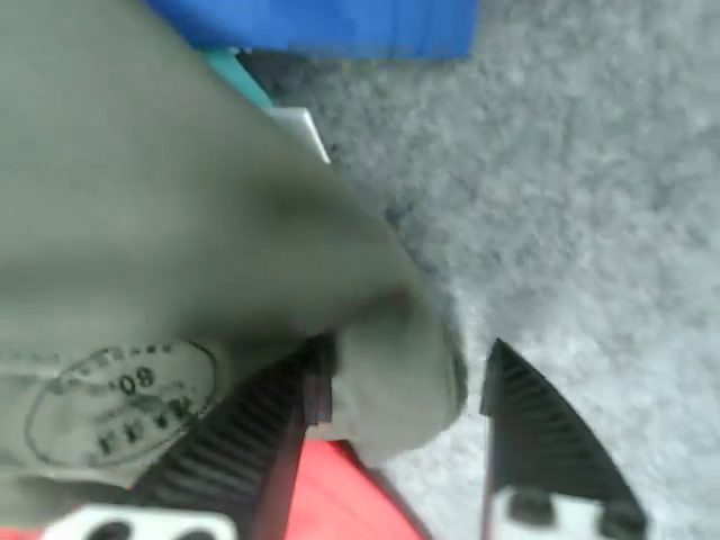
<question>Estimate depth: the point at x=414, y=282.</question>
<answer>12.1 cm</answer>
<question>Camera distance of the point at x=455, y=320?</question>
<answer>12.7 cm</answer>
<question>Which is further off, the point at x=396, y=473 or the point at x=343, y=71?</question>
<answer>The point at x=396, y=473</answer>
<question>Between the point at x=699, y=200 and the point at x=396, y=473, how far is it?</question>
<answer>10.2 cm</answer>
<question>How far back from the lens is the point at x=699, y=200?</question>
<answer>11.6 cm</answer>
